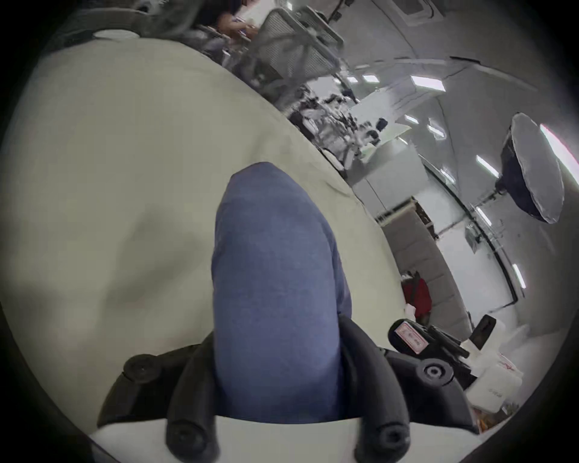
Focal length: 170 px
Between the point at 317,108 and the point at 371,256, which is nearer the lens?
point at 371,256
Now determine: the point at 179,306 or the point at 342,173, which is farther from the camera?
point at 342,173
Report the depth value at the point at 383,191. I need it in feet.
10.1
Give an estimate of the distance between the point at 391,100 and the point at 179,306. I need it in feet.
21.9
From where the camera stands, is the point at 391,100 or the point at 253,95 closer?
point at 253,95
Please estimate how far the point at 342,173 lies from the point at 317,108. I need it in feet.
5.1
